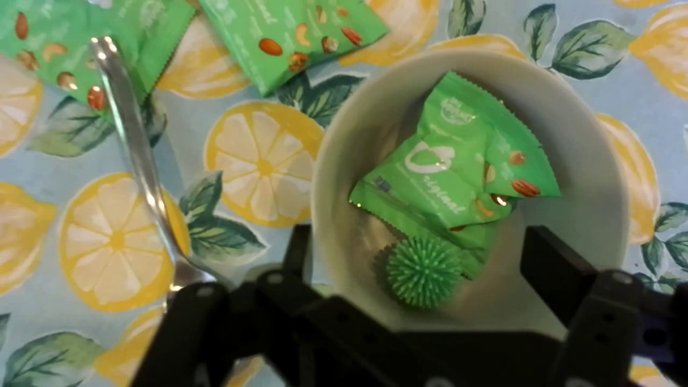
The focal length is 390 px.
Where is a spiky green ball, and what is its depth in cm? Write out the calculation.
Pixel: (423, 265)
Endpoints: (387, 267), (460, 277)
Span in pixels = √((460 − 387)² + (277 − 267)²) = 74 px
Physical span ≈ 4.1 cm
Depth = focal length × physical span / span in pixels = 390 × 4.1 / 74 = 21.6 cm
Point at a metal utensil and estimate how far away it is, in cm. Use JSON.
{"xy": [190, 274], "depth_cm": 22.4}
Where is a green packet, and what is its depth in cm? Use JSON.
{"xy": [282, 35], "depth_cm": 23.1}
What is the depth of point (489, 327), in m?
0.213
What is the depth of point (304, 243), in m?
0.138
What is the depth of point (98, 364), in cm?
22.4
